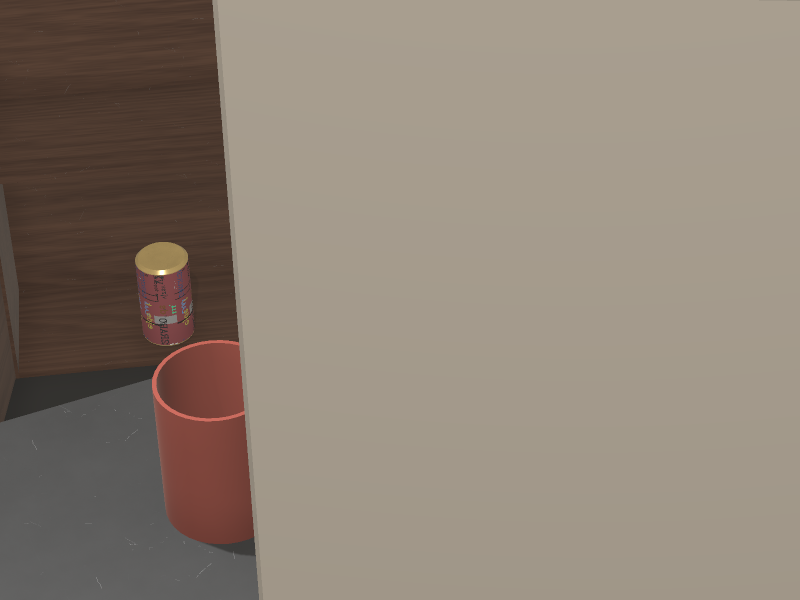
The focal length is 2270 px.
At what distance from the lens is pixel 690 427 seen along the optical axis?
1051 millimetres

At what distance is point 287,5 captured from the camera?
92.0cm

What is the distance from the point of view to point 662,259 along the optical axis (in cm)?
99.0

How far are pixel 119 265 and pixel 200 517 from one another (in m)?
1.44

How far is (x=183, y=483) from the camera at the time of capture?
1542 millimetres

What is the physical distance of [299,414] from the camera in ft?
3.48

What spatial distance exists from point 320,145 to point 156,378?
596 mm

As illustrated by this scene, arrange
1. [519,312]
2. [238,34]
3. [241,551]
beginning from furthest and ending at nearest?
1. [241,551]
2. [519,312]
3. [238,34]

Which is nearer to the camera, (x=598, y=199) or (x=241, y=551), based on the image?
(x=598, y=199)

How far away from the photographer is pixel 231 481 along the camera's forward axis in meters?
1.53

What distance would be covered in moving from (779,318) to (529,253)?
116mm

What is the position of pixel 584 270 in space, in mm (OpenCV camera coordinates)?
(81, -13, 997)

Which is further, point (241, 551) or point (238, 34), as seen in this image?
point (241, 551)

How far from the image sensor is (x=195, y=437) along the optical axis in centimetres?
150.8

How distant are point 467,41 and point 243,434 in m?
0.63

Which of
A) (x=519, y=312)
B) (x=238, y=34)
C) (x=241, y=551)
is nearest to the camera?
(x=238, y=34)

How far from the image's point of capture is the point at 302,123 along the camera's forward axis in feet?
3.14

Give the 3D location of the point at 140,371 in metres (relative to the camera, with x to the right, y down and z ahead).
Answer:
(-0.326, 0.090, 2.849)

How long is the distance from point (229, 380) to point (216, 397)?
0.02m

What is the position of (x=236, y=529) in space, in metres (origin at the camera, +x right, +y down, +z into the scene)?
(-0.113, 0.158, 1.562)

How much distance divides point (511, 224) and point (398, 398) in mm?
114

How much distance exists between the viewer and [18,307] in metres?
2.93
